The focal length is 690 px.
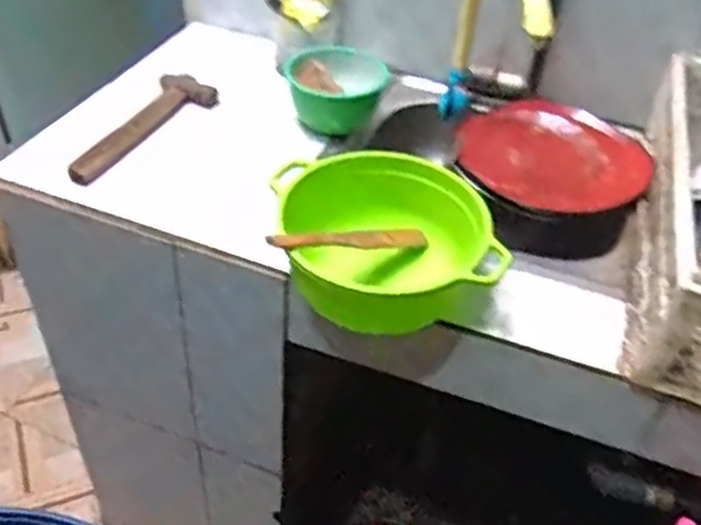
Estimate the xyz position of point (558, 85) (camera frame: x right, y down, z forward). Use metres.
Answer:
(0.301, -0.256, 0.998)

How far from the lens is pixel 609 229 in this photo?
34.40 inches

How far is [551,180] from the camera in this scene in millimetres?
914

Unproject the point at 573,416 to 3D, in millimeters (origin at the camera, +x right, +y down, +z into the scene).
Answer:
(232, 159, 717)

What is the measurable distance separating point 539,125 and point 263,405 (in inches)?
22.46

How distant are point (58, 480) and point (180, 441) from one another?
1.799 ft

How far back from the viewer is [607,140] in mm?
950

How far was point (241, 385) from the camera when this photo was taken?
102.3 centimetres

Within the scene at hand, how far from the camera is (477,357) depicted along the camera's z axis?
725 mm

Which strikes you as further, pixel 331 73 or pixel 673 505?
pixel 331 73

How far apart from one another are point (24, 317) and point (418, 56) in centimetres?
125.6

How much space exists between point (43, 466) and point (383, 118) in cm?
108.9

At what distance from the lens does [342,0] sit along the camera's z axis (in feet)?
3.355

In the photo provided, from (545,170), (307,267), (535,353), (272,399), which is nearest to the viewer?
(307,267)

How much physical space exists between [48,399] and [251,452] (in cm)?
79.6

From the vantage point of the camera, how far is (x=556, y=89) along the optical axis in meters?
1.002

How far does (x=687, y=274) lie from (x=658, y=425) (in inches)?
6.79

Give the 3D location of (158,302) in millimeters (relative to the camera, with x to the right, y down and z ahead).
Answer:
(-258, 54, 927)

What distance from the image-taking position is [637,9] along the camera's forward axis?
2.937 ft

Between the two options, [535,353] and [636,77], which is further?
[636,77]

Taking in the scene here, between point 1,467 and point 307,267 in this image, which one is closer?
point 307,267

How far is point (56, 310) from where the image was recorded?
100.2cm

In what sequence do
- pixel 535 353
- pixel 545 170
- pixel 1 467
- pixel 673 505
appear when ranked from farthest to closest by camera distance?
pixel 1 467
pixel 545 170
pixel 673 505
pixel 535 353
